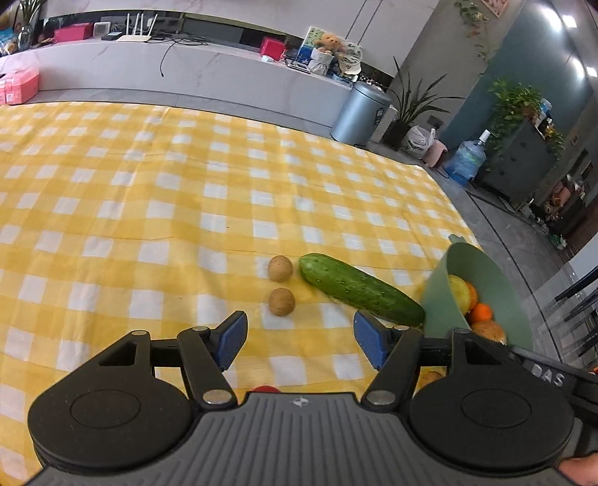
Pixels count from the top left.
What's the z-distance of the green bowl located at <441, 284> from the camera in centimeters? No need to be exact. Tell me briefly.

28cm or so.

Estimate how far from the lens the spot at <500, 281> is. Give it in centimeters. No need to be exact. Tell me briefly.

Looks like 35cm.

Tell me the distance between the camera and the green cucumber located at <361, 288>. Give it in centimeters. No need to be exact. Tell me briefly.

About 28cm.

How far is the cloth located at <150, 194> from where the picture was taken in centimeters? No need to be exact. Tell me briefly.

Depth: 29cm.

what's the real distance the spot at <132, 121> to the cloth located at <150, 194>
Give it in centimeters. No need to be exact. Tell me briefly.

21cm

Distance of the spot at <481, 305> from the lens in centimeters? No need to be exact. Answer in a sentence.

It's 34cm away.

